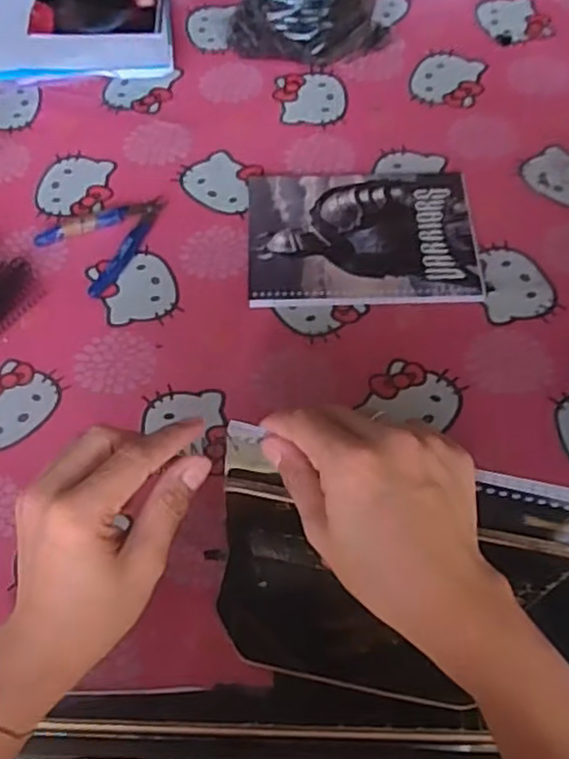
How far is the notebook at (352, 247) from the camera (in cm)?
63.2
